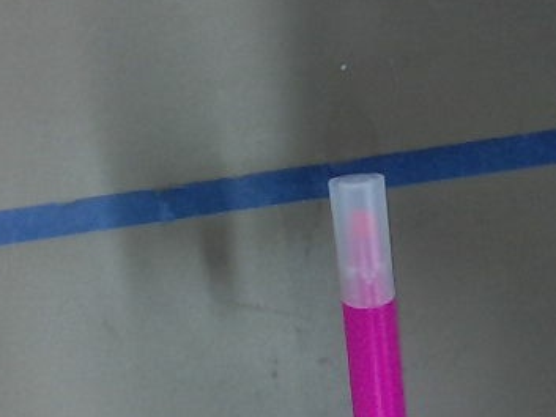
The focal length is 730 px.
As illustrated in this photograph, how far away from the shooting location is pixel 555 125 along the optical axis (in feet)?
0.664

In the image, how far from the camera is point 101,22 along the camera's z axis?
0.670 feet

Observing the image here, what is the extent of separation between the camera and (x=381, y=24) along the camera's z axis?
200 millimetres

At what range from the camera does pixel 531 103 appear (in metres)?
0.202

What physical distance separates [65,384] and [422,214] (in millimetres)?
118

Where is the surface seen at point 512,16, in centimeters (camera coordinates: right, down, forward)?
(6.5, -5.3, 19.7)

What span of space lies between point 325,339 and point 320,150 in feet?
0.187

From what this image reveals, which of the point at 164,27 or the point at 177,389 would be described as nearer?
the point at 164,27

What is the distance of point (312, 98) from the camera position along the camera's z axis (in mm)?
205

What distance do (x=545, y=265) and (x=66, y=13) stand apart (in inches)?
6.06

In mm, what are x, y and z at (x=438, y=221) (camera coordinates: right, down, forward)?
(47, 4, 210)

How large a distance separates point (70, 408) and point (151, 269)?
51 mm

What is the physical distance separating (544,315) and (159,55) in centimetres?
13.5

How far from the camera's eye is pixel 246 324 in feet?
0.721

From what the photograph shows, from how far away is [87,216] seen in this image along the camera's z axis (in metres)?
0.216

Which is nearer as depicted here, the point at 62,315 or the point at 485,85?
the point at 485,85

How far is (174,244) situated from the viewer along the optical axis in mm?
216

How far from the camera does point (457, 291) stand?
0.214 meters

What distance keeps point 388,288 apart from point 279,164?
0.047m

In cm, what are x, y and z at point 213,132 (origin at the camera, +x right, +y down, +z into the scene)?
(-1.8, -2.2, 20.9)

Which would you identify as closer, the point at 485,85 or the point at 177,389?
the point at 485,85
